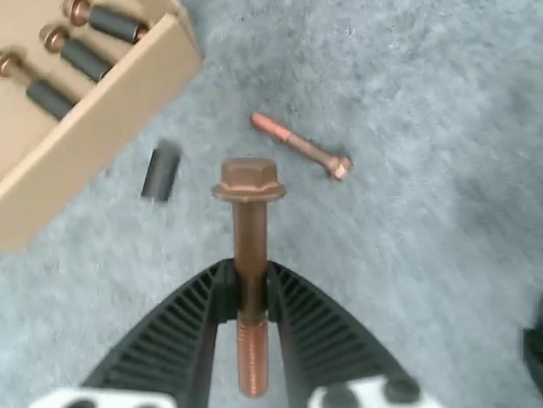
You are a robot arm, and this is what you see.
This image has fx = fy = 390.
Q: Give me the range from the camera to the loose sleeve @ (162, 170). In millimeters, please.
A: 257 millimeters.
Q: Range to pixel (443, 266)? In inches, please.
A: 10.4 inches.
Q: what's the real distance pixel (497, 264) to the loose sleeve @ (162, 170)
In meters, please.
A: 0.229 meters.
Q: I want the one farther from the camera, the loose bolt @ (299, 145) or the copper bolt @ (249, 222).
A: The loose bolt.
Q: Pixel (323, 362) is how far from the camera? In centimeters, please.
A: 8.0 centimeters.
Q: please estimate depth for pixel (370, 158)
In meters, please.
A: 0.267 meters.
